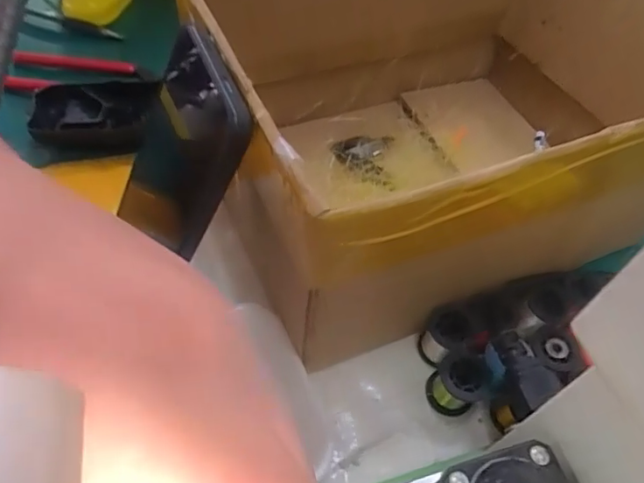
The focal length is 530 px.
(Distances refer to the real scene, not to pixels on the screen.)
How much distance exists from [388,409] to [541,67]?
0.29 meters

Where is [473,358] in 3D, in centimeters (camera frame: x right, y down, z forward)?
(8.1, 6.3, 28.4)

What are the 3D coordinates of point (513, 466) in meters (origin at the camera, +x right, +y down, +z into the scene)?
(0.064, 0.075, 0.177)

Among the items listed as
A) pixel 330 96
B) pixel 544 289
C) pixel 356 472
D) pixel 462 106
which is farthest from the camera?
pixel 462 106

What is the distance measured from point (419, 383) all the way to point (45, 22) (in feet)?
1.45

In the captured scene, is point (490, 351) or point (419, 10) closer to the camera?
point (490, 351)

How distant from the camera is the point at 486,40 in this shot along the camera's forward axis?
0.43 m

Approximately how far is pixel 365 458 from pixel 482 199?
0.15m

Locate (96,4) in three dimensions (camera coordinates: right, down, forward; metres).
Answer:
(-0.207, -0.218, 0.487)

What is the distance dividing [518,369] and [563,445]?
0.07 meters

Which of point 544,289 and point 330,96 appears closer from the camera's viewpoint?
point 544,289

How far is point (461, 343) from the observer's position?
28.7 cm

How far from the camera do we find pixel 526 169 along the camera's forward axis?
0.21m

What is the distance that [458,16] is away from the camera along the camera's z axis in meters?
0.41

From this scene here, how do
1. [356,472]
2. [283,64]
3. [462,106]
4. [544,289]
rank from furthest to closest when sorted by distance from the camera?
[462,106] → [283,64] → [544,289] → [356,472]

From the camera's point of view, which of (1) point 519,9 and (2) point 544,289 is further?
(1) point 519,9

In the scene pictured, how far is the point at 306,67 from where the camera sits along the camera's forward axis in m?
0.37

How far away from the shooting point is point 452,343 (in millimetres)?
288

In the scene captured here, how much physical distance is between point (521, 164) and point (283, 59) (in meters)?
0.21

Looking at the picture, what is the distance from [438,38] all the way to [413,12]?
35 millimetres

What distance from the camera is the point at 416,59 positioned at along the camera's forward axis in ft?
1.37

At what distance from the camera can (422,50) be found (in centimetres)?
41.6

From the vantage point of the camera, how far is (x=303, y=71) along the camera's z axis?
37.3 cm
